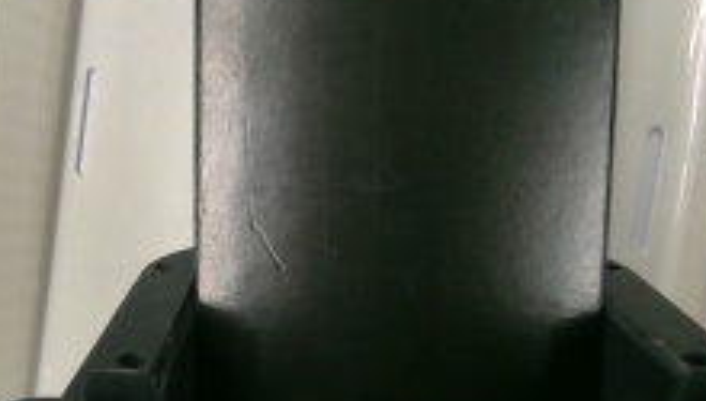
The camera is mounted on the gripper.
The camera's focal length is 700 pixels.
In this image, the depth of the long black box at pixel (402, 245) is roughly 81 millimeters.
Along the optical axis, the spot at (158, 216) is offset behind the spot at (219, 75) by 144 millimeters.
The spot at (229, 145) is at a depth of 82 millimeters.
The spot at (412, 296) is at a depth of 81 millimeters.
The spot at (309, 380) appears at a camera distance of 81 millimeters.
The 3D distance between the long black box at pixel (402, 245) and the spot at (588, 341) comes to 24 millimeters.
The distance between the lens and the spot at (515, 52) is 80 millimeters.
Measured point to point, the spot at (309, 380) and the spot at (412, 296) are 16 millimeters apart.
